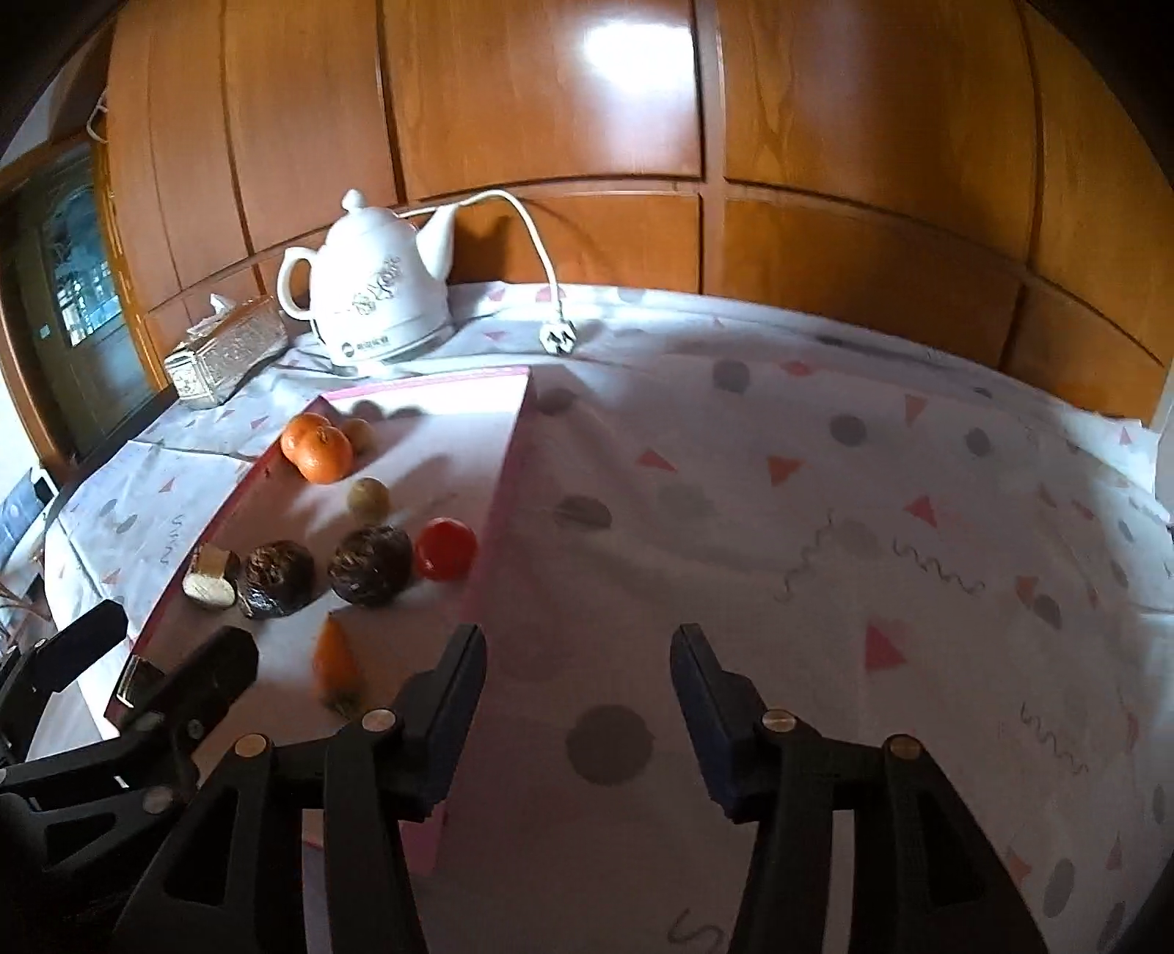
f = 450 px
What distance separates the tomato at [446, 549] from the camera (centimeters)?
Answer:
It's 19.2 centimeters away.
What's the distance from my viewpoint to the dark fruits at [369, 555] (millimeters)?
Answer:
Approximately 187 millimeters.
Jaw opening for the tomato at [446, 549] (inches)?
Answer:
Best guess: 1.1 inches.
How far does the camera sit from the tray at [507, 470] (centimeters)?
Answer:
Close to 22.6 centimeters.
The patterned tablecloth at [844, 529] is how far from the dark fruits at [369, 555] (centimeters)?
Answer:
The distance is about 24.5 centimeters.
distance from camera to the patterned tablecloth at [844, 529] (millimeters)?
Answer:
Estimated at 222 millimeters.
